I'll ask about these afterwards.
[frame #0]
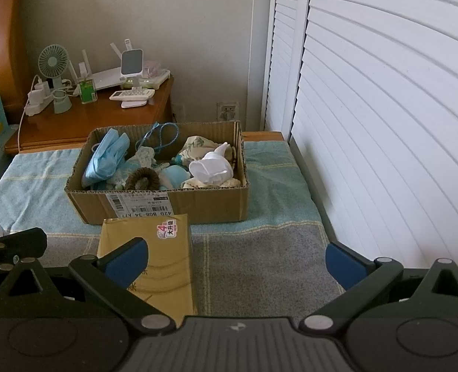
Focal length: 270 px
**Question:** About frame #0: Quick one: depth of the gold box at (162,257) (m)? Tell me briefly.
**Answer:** I'd estimate 0.243 m.

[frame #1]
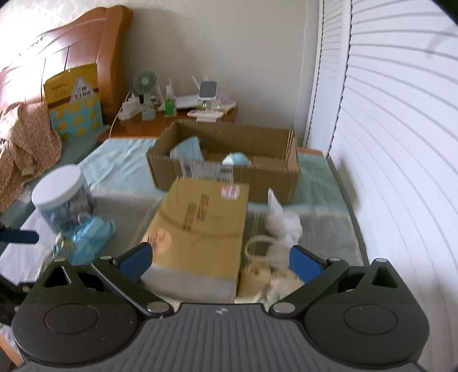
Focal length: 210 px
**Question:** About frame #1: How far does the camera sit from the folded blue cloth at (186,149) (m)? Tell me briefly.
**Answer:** The folded blue cloth at (186,149) sits about 0.362 m away.

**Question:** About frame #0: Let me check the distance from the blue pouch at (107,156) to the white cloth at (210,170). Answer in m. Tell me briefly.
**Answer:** Best guess: 0.138 m.

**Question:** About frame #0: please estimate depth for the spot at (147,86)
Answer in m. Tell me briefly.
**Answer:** It's about 0.778 m away.

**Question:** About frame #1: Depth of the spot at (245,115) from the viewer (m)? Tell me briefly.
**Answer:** Roughly 0.958 m.

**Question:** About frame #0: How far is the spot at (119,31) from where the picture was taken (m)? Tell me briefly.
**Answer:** About 0.795 m from the camera.

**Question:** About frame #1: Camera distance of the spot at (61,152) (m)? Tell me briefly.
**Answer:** That's 0.652 m.

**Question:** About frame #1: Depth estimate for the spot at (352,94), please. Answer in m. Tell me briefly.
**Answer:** Maybe 0.330 m.

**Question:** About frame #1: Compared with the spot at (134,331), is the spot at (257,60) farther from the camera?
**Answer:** yes

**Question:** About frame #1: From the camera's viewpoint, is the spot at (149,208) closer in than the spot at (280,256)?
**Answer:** no

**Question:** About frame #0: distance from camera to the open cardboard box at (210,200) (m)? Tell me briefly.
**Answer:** I'd say 0.315 m.

